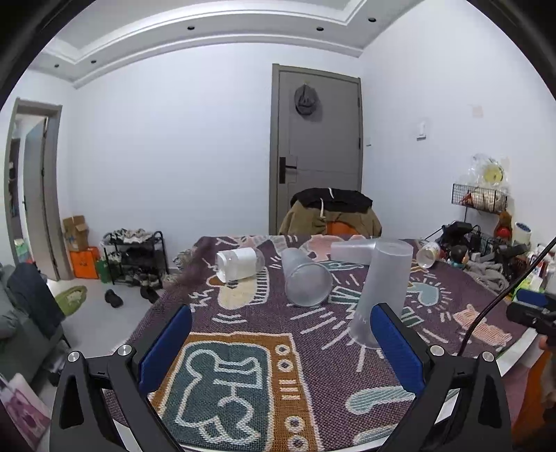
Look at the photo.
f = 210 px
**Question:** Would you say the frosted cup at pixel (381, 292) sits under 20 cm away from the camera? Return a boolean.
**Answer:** False

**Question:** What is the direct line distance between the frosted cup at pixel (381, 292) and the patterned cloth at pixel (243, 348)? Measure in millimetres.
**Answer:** It's about 206 mm.

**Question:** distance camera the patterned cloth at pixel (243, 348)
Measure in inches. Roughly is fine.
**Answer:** It's about 11 in away.

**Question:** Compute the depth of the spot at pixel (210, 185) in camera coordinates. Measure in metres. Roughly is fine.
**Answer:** Its depth is about 1.79 m.

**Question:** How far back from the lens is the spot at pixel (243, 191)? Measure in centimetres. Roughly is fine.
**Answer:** Maybe 184 cm.

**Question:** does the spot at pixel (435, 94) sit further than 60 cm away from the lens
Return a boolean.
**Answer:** True

